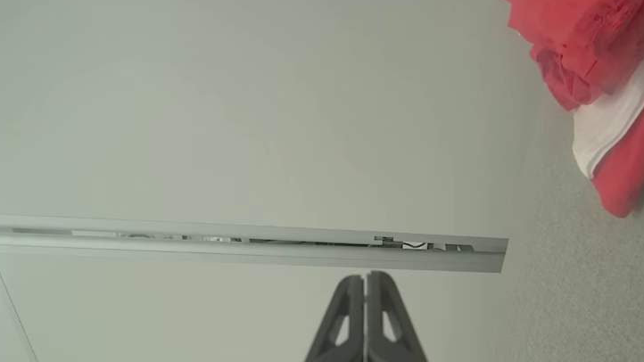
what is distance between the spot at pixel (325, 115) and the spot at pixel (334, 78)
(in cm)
5.7 cm

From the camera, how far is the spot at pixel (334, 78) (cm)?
65.2 cm

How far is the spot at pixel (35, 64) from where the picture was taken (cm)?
67.6 cm

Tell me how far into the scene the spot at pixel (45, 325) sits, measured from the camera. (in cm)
89.1 cm

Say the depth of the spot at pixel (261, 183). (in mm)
734 mm

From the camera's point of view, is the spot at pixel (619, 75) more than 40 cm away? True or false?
False

